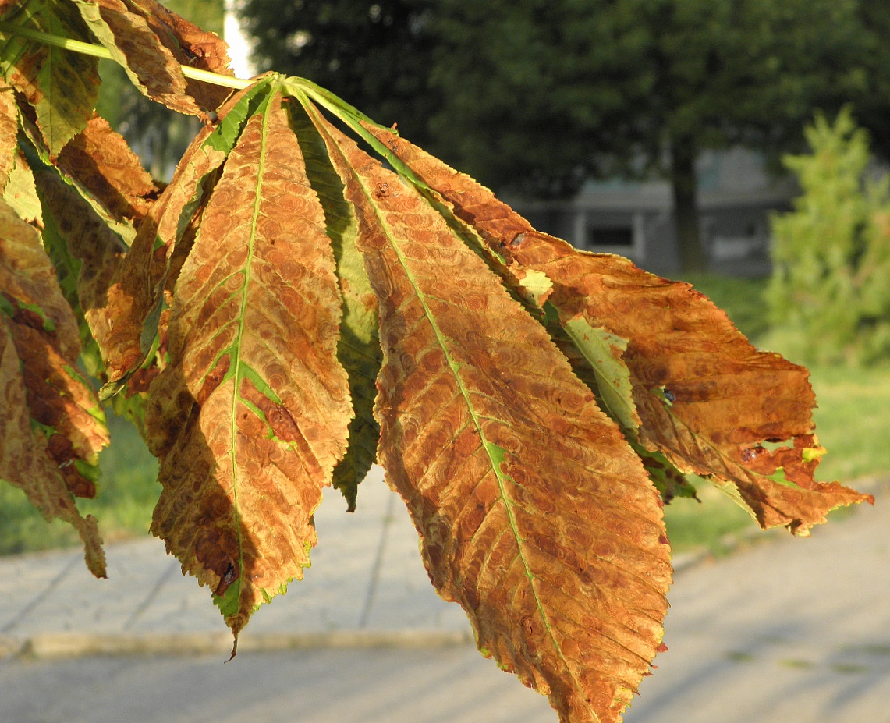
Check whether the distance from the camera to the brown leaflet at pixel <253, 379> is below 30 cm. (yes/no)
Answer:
no
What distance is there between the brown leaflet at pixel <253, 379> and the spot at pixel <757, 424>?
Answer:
145 mm
